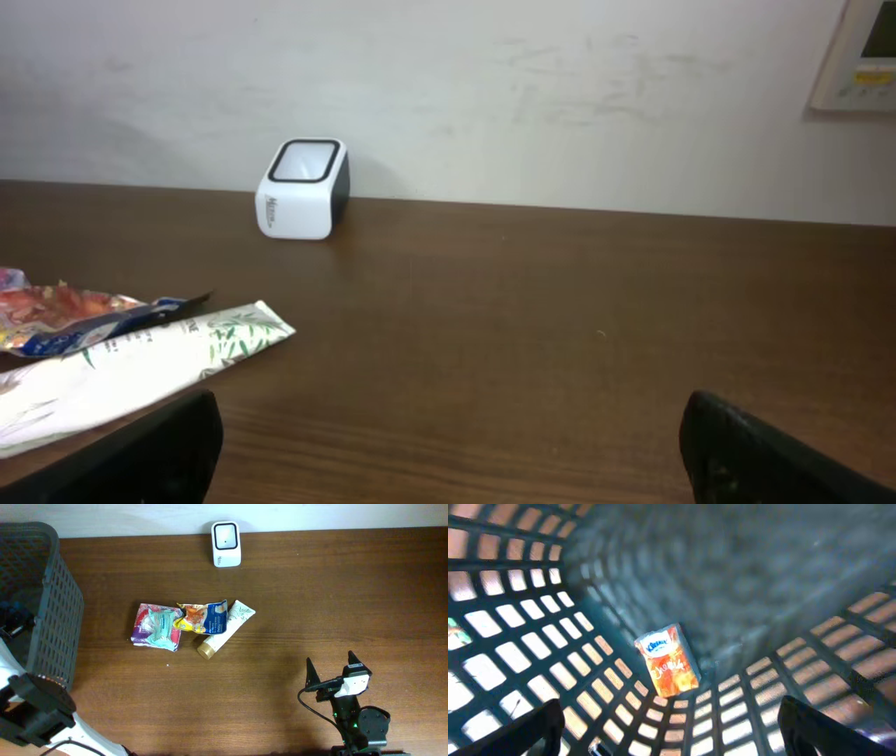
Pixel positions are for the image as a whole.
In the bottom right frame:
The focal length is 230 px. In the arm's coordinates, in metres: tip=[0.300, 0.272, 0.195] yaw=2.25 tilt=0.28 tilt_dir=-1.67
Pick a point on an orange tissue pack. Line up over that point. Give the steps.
Orange tissue pack: at (666, 659)
Spot straight below the gripper: (702, 622)
Gap right in the image ≈ -0.036 m
Gap up in the image ≈ -0.038 m
Image right, in the arm's axes = (cos(yaw), sin(yaw)) = (cos(2.25), sin(2.25)) = (-0.628, 0.778)
Image up, in the arm's axes = (-sin(yaw), cos(yaw)) = (-0.778, -0.628)
Move = gap right * image right + gap up * image up = -0.036 * (-0.628, 0.778) + (-0.038) * (-0.778, -0.628) = (0.052, -0.004) m
Goal = tip + move = (0.300, 0.272) + (0.052, -0.004) = (0.352, 0.268) m
Length of the move = sqrt(0.052^2 + (-0.004)^2) = 0.052 m
Lined up already (within 0.02 m)? 0.052 >= 0.02, so no
